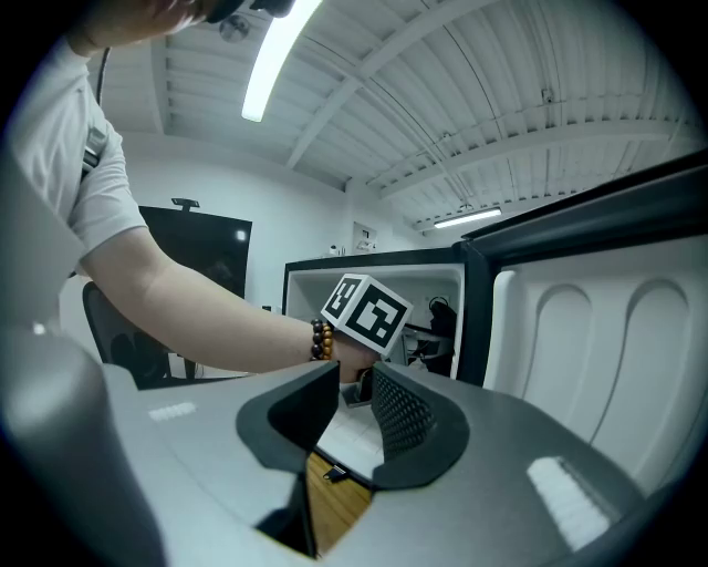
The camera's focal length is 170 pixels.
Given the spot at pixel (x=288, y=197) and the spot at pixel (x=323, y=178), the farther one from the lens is the spot at pixel (x=323, y=178).
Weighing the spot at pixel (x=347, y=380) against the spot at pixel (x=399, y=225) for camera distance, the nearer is the spot at pixel (x=347, y=380).
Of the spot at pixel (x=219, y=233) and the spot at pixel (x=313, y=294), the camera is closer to the spot at pixel (x=313, y=294).
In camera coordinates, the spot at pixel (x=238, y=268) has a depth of 1.25 meters.
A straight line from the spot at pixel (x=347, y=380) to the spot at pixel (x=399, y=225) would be 3.58 meters long.
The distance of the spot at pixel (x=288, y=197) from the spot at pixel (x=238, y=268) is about 1.14 meters.
